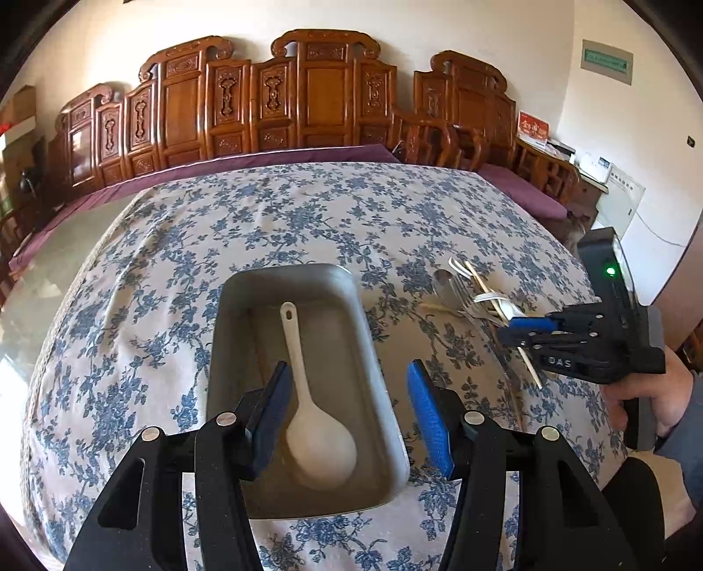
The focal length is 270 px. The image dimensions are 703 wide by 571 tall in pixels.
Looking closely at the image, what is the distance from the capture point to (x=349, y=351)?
25.2 cm

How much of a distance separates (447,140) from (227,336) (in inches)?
33.50

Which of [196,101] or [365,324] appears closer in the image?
[365,324]

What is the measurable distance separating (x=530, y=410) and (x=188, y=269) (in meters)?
0.443

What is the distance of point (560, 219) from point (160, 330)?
146.2cm

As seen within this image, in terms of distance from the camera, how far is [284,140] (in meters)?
1.089

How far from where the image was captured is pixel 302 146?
3.682ft

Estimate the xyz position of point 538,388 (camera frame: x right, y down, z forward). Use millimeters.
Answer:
(202, 97, 230)

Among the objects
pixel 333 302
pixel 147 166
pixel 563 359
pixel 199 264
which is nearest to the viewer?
pixel 563 359

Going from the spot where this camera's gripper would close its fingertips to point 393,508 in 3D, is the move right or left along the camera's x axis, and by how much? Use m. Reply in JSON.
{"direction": "right", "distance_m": 0.031}

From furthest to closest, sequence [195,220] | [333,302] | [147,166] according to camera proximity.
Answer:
[147,166] > [195,220] > [333,302]

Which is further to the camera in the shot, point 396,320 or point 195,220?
point 195,220

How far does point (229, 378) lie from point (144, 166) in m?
1.415

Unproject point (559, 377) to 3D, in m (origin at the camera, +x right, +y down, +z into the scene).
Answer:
(0.246, 0.093, 0.239)

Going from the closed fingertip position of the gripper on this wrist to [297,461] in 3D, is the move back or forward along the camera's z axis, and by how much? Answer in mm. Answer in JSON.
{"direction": "forward", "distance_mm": 27}

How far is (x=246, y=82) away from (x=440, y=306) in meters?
1.307

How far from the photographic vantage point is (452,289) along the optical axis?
11.97 inches

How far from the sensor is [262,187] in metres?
0.506

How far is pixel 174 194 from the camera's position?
490 mm

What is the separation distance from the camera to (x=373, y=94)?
103.5cm

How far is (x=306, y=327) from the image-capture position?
0.265 m

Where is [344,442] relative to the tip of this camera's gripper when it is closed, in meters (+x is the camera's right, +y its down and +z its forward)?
(-0.004, 0.066, 0.041)

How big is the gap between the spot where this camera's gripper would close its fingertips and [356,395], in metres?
0.103

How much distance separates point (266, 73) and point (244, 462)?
141.3 cm

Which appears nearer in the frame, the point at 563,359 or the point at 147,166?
the point at 563,359

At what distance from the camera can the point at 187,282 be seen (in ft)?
0.987

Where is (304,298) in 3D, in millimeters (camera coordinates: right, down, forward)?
(-48, 0, 276)
